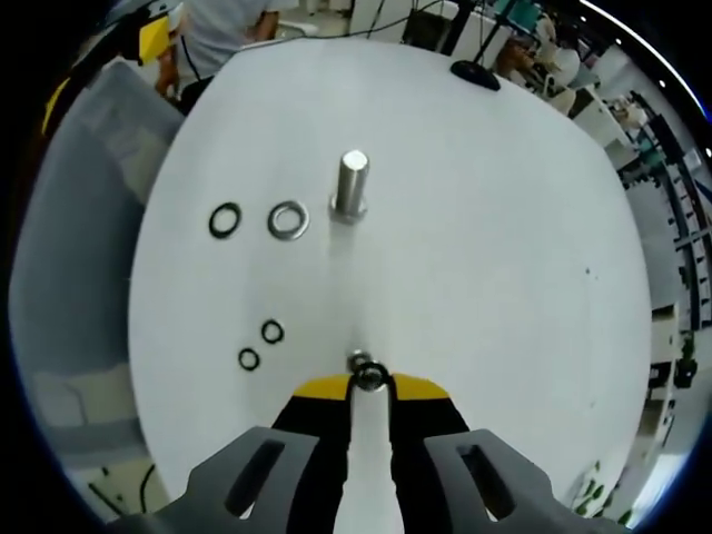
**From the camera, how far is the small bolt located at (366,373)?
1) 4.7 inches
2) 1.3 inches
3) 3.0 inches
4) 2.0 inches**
1) 4.7 inches

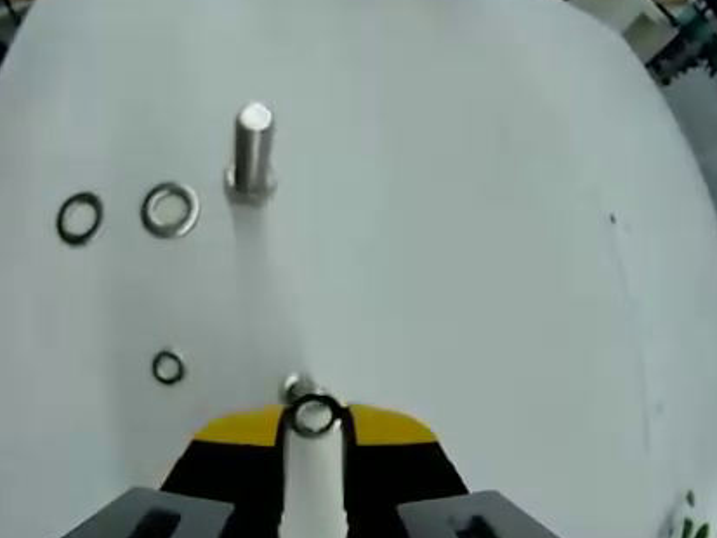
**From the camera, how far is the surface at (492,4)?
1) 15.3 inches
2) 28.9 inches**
1) 15.3 inches

